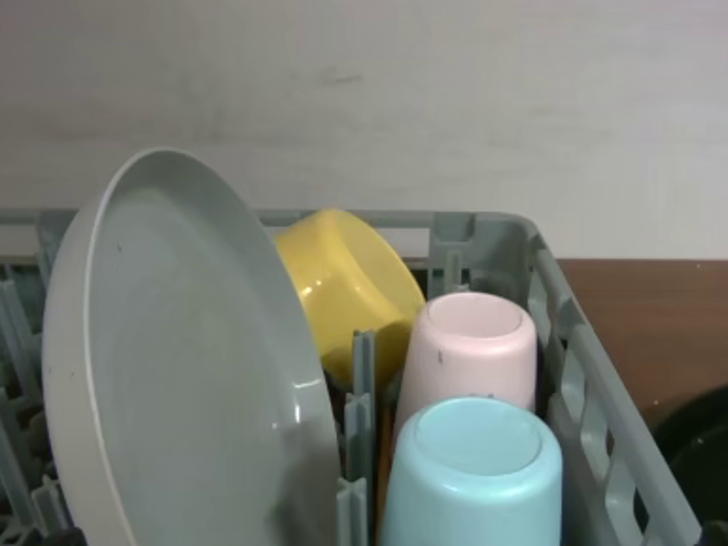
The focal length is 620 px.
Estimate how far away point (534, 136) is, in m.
0.572
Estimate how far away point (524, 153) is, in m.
0.580
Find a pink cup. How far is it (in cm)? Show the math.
Pixel: (469, 358)
Edge pixels: (405, 363), (536, 363)
Span in the image = 536 - 405 = 131 px
Physical span ≈ 6.0 cm
Distance from the camera = focal length * physical span / span in the image = 620 * 6.0 / 131 = 28.4 cm
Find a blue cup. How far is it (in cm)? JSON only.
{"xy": [469, 531], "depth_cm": 19.7}
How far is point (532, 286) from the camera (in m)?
0.395
